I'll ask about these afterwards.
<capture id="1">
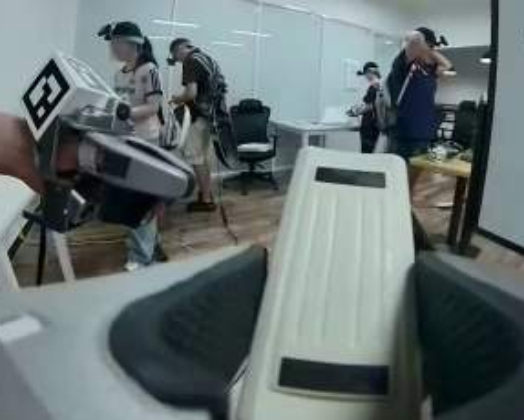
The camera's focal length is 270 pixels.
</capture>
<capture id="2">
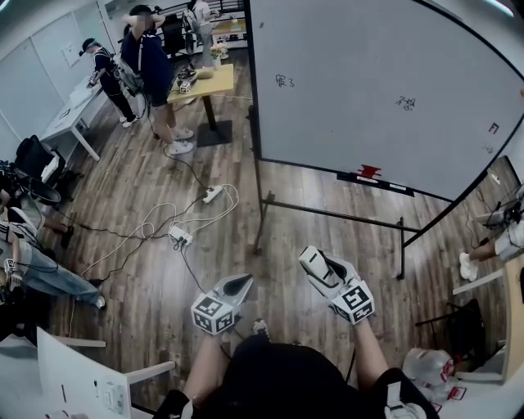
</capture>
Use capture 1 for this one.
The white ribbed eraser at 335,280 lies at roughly 9.7 centimetres from the camera.
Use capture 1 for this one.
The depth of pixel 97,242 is 253.0 centimetres.
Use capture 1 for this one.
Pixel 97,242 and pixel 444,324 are 290.0 centimetres apart.
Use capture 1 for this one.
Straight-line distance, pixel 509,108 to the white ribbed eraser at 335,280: 67.9 centimetres.
